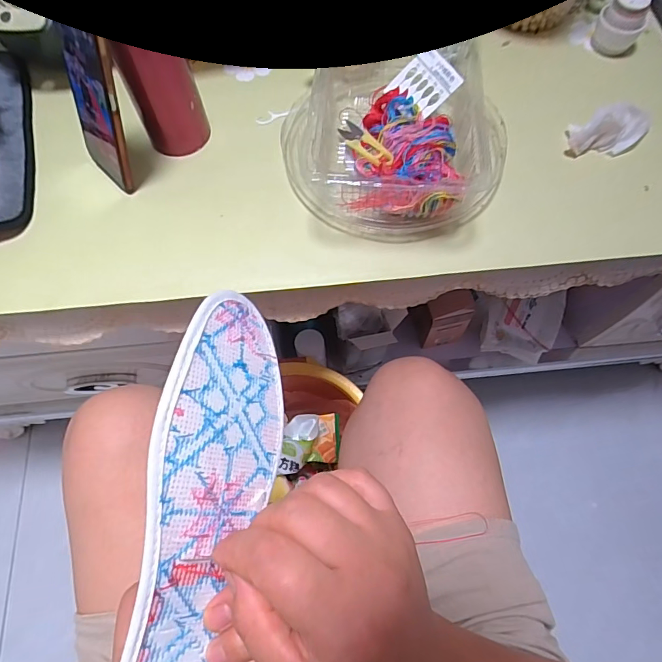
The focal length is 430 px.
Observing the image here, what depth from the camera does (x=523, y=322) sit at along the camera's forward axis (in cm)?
75.0

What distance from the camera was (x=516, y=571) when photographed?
373 millimetres

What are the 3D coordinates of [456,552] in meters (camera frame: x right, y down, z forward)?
(0.113, 0.201, 0.367)

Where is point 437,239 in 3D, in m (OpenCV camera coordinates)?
(0.110, -0.092, 0.453)

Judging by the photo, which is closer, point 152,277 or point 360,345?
point 152,277

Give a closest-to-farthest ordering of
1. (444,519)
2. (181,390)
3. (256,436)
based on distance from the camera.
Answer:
(181,390), (256,436), (444,519)

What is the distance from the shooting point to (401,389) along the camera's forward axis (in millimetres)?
468

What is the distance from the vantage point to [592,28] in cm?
56.3

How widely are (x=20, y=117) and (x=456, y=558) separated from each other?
0.678 meters

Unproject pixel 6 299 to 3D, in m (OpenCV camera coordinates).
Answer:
(-0.318, -0.029, 0.431)

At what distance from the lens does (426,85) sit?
1.592 feet

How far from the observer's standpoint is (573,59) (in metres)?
0.566

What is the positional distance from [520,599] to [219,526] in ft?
0.990

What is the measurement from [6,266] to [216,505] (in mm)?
388

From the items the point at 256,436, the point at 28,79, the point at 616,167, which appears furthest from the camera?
the point at 28,79

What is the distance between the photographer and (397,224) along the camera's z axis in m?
0.446

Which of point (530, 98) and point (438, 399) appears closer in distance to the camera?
point (438, 399)

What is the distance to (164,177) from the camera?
0.500m

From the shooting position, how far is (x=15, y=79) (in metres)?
0.569

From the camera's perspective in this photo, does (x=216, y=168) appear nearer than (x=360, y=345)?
Yes

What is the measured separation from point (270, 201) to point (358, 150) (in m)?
0.108

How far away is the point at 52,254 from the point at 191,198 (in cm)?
15.2

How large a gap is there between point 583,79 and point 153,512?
26.12 inches
